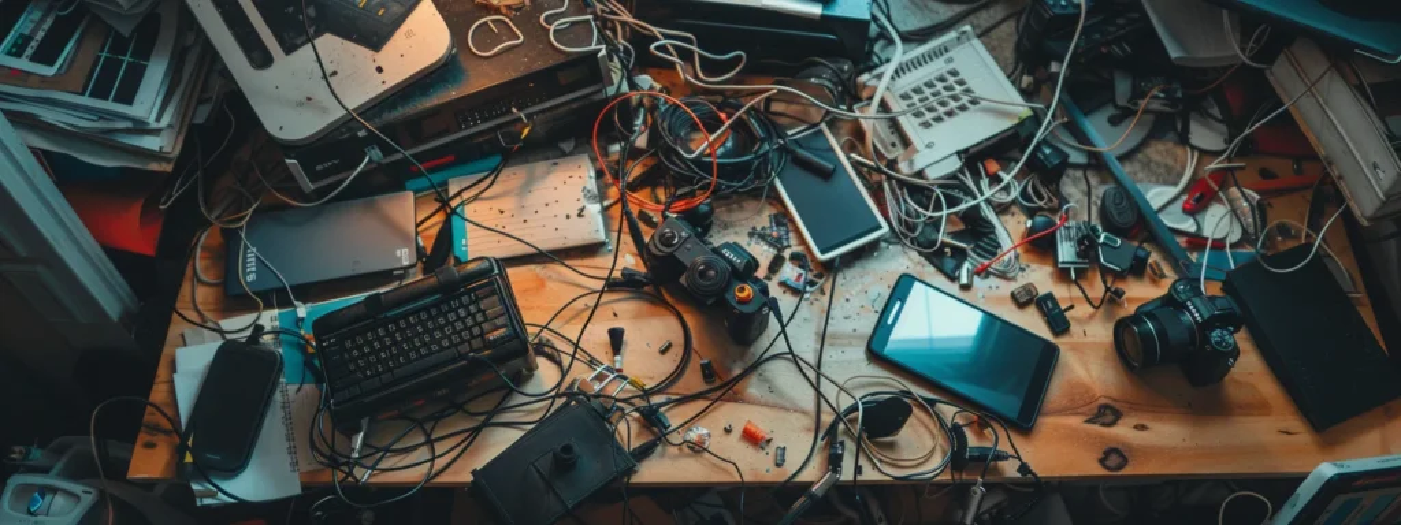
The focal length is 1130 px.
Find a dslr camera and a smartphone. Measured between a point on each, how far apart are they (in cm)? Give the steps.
Dslr camera: at (1182, 334), depth ≈ 102.8 cm
Smartphone: at (965, 350), depth ≈ 107.8 cm
Difference across the image ≈ 18.8 cm
Depth difference = 107.8 - 102.8 = 5.0 cm
Total distance = √(difference across the image² + depth difference²) = √(18.8² + 5.0²) = 19.5 cm
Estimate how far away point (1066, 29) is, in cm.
118.5
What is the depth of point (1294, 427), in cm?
105.8
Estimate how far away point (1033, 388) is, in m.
1.059
